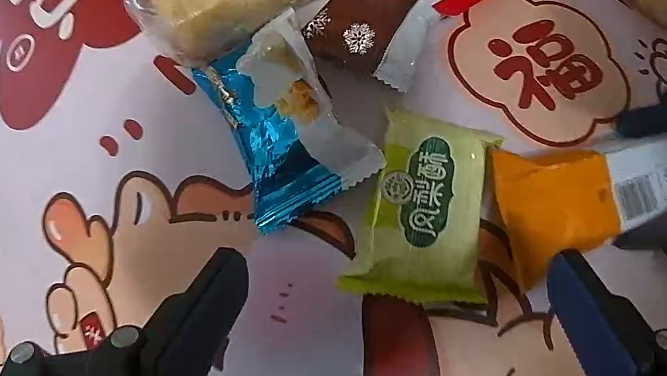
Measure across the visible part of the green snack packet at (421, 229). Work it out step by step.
Physical size ~ 6.2 cm
Edge pixels: (410, 300), (438, 121)
Size in the image = sqrt((438 - 410)**2 + (300 - 121)**2) = 181 px
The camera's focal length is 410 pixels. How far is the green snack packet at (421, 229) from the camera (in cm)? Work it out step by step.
Distance = focal length * physical size / size in the image = 410 * 6.2 / 181 = 14.0 cm
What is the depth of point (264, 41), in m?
0.15
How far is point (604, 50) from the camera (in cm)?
17.8
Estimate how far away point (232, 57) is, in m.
0.15
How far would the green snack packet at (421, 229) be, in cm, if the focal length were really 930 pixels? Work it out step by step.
Distance = focal length * physical size / size in the image = 930 * 6.2 / 181 = 31.9 cm
